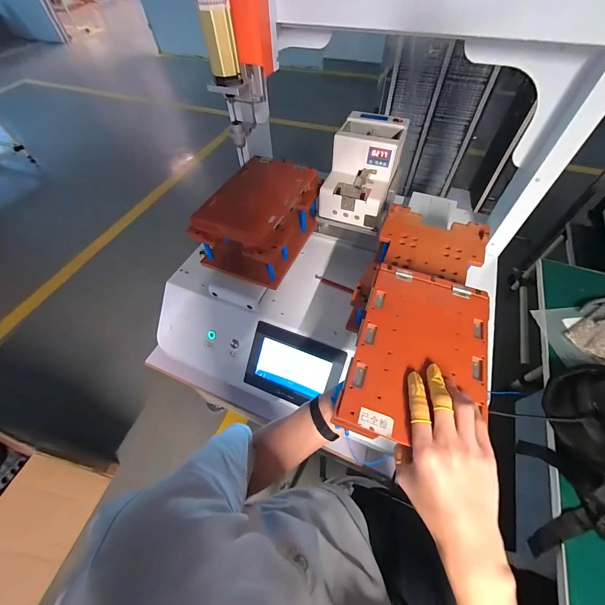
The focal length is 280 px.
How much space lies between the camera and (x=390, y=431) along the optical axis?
310 mm

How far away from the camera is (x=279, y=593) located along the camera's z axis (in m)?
0.205

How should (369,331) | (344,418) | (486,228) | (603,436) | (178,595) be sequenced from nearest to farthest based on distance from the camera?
(178,595) < (344,418) < (369,331) < (603,436) < (486,228)

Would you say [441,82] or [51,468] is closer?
[51,468]

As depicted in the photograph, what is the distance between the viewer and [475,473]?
0.268 m

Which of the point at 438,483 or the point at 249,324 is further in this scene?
the point at 249,324

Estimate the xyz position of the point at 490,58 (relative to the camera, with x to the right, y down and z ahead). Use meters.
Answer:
(0.317, -0.412, 0.476)

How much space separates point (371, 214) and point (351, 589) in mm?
632

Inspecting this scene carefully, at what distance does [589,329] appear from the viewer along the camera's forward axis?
1.748 feet

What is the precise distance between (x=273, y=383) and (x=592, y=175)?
141.8 centimetres

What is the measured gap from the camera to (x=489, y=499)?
0.865 ft

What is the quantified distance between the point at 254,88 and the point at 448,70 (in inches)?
35.35

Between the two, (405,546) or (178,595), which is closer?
(178,595)

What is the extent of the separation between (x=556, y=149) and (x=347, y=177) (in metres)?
0.366

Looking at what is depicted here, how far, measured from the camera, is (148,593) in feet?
0.494

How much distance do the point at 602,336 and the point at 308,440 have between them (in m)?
0.576

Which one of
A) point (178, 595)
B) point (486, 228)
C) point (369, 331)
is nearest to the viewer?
point (178, 595)

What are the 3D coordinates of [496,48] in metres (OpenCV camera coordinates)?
(0.319, -0.417, 0.463)

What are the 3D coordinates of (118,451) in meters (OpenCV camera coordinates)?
(-0.686, 0.555, 1.052)

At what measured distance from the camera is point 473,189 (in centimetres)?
152.9

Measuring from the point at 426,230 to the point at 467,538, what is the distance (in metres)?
0.478

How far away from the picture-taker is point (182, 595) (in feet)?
0.520

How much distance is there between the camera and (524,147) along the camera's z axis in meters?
0.553
